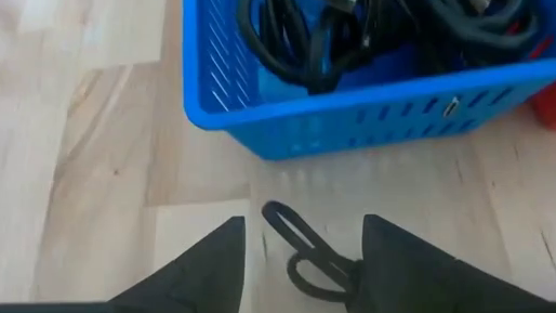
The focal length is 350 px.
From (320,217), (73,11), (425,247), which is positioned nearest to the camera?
(425,247)

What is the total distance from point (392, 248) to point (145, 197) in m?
0.108

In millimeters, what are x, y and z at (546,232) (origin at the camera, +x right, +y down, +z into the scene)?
(97, 27, 125)

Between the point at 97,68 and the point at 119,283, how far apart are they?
11.3cm

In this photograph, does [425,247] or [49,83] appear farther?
[49,83]

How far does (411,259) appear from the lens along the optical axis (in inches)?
2.99

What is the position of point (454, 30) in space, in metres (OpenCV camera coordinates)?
(0.053, -0.037, 0.106)

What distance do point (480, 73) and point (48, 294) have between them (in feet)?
0.564

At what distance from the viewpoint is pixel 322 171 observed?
145 millimetres

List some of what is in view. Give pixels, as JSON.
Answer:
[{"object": "small black cable", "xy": [303, 257]}]

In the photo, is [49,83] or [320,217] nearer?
[320,217]

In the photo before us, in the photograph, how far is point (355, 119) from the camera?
4.41 inches

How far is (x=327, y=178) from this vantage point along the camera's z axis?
144mm

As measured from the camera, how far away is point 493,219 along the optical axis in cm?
12.9

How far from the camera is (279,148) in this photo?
132 millimetres

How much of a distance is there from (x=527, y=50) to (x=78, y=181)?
0.177 m

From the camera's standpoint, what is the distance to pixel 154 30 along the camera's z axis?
19.2 cm

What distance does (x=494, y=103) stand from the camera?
0.110 m
